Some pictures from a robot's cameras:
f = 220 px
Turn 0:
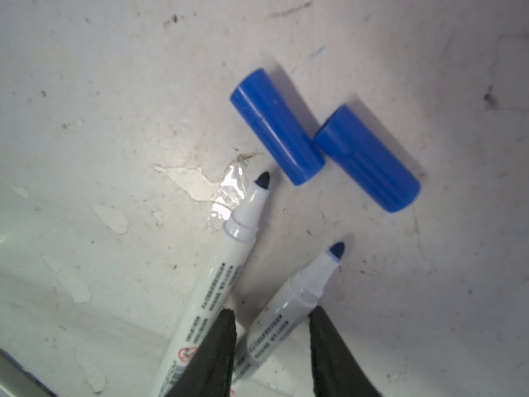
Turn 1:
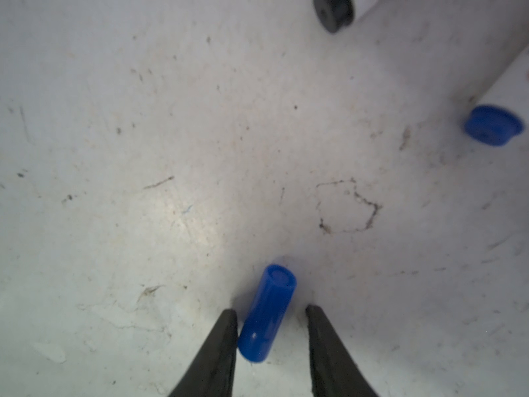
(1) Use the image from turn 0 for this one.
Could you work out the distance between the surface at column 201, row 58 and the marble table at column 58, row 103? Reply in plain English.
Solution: 6.2 centimeters
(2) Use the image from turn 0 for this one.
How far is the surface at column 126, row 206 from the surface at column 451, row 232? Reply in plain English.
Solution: The distance is about 12.8 centimeters.
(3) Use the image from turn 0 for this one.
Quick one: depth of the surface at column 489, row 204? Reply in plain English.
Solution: Looks like 7.4 centimeters.
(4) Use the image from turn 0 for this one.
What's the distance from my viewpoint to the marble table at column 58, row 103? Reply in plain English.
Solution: The camera is 8.9 centimeters from the marble table at column 58, row 103.
